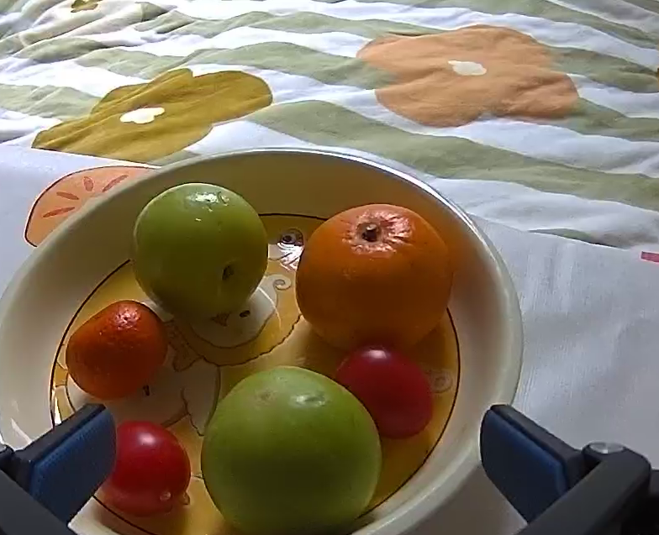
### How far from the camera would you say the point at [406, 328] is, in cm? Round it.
around 22cm

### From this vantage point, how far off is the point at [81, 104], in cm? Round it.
around 81cm

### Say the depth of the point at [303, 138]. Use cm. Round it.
around 67cm

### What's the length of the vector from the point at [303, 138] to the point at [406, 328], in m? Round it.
around 0.48m

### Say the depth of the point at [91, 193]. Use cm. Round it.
around 34cm

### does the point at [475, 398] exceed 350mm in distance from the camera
no

